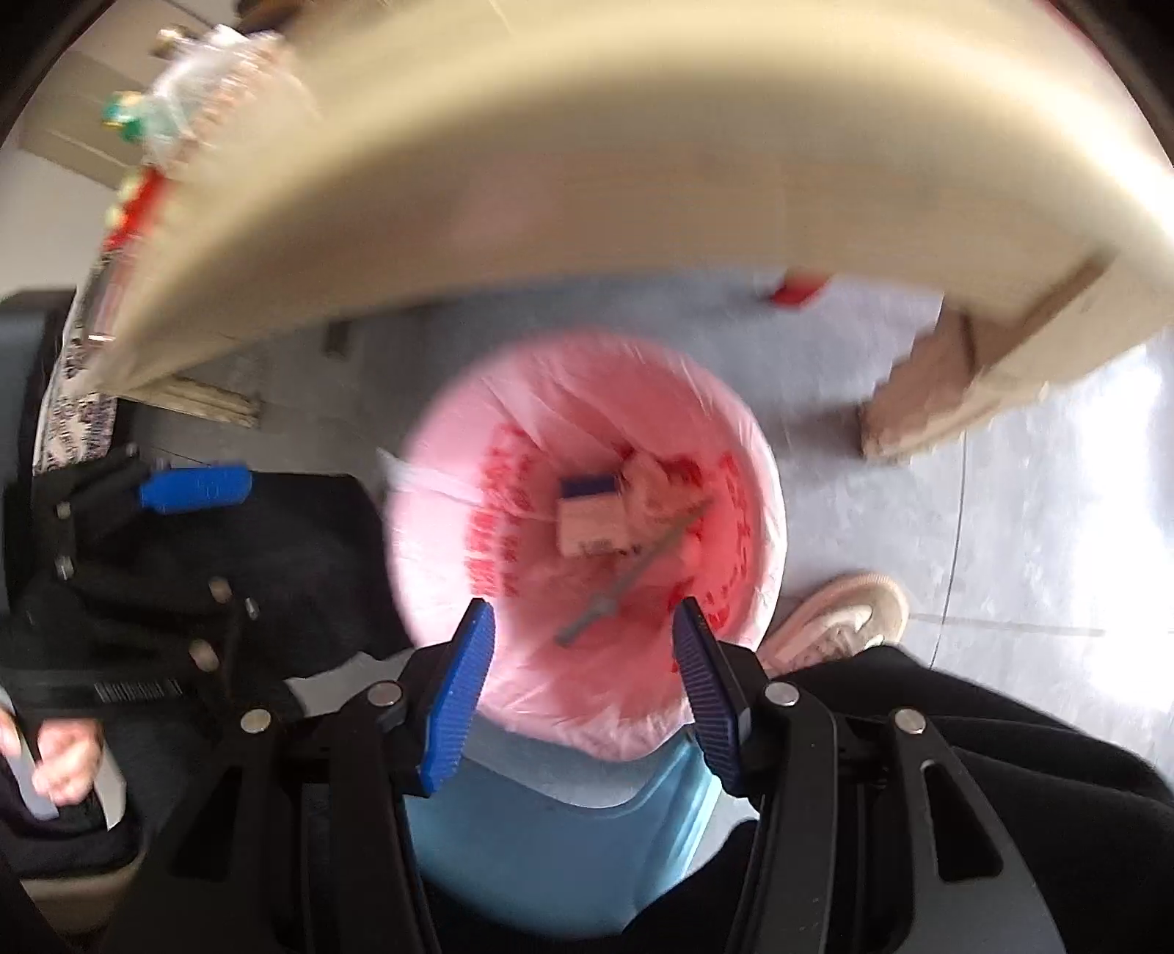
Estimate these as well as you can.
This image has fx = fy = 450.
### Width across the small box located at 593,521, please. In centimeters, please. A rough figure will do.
6 cm.

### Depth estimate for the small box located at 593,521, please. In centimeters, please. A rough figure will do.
42 cm.

